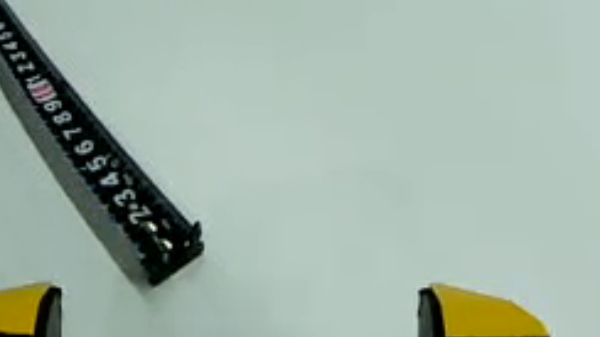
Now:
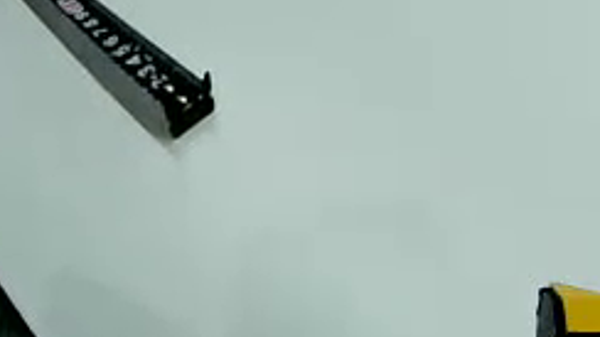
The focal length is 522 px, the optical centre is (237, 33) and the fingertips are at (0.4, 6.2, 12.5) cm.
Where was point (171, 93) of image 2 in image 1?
[152, 233]
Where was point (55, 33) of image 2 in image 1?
[21, 120]
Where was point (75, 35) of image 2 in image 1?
[42, 131]
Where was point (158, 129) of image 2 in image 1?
[134, 273]
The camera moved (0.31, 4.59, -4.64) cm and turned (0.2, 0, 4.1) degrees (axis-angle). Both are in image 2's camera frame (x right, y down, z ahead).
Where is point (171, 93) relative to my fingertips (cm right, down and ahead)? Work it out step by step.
Match in image 1: (152, 233)
Lens distortion: noticeable, but triangulation still works here
Without the rotation = (152, 233) rotated by (-0.2, 0, -4.1) degrees = (166, 241)
Parallax in y = 241 − 93 = 148 px
Pixels from centre = 241 − 33 = 208 px
Depth = (focal length × move down − pixels from centre × move ahead) ÷ parallax = (522 × 4.59 − 208 × (-4.64)) ÷ 148 = (2395.98 − (-965.12)) ÷ 148 = 3361.1 ÷ 148 = 22.7 cm
Right of the camera = (x − centre x) × depth ÷ focal length = (171 − 237) × 22.7 ÷ 522 = -2.9 cm
Down from the camera = (y − centre y) × depth ÷ focal length = (93 − 33) × 22.7 ÷ 522 = 2.6 cm
From the fingertips = (right, down, depth) − fingertips = (-2.9, 2.6, 22.7) − (0.4, 6.2, 12.5) = (-3.3, -3.6, 10.2) cm
Between the fingers? no
